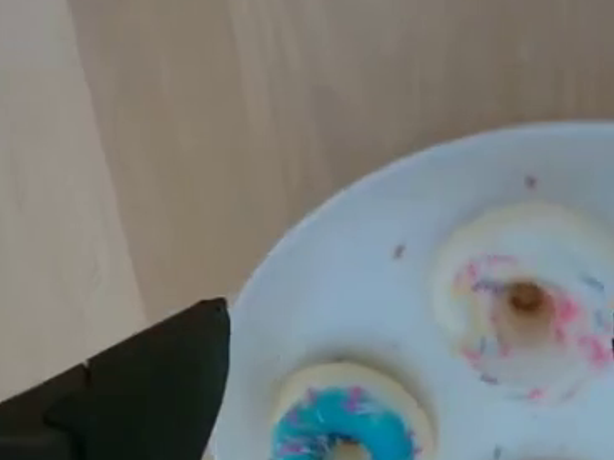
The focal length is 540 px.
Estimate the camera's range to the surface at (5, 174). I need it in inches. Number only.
7.0
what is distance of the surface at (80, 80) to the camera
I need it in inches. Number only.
6.2
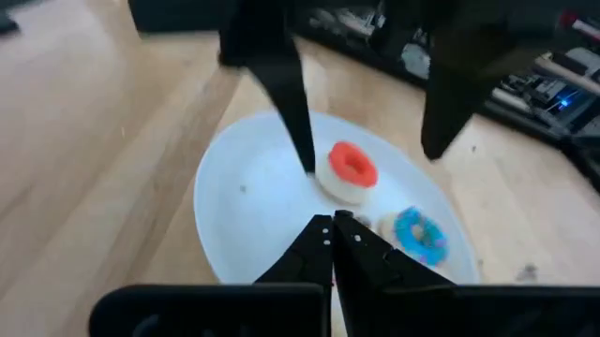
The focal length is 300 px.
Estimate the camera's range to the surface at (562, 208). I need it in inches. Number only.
14.5
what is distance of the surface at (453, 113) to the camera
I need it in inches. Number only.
5.7
